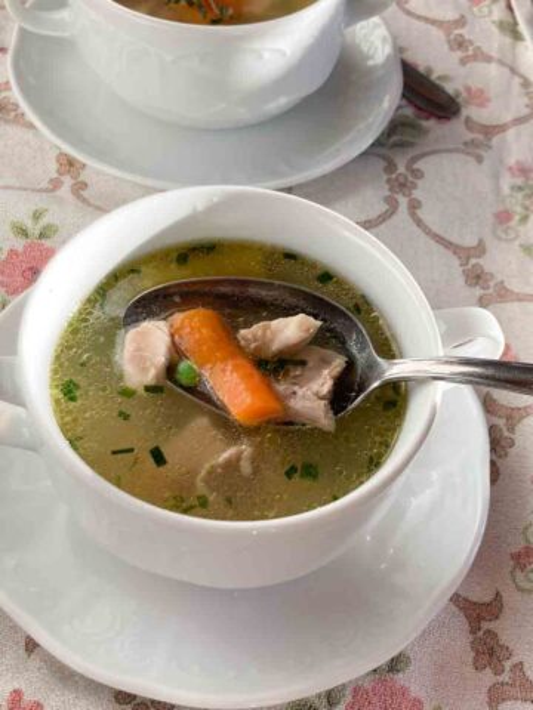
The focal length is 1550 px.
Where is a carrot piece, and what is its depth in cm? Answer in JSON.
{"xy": [225, 366], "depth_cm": 45.2}
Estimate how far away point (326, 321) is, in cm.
47.5
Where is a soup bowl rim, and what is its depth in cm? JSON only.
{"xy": [208, 522], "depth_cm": 39.2}
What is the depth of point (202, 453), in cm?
43.8
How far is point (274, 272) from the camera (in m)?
0.48
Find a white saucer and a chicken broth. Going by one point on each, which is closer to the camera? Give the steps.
White saucer: at (208, 151), depth ≈ 57.3 cm
Chicken broth: at (199, 437), depth ≈ 44.1 cm
Depths: 44.1 < 57.3
Closer: chicken broth
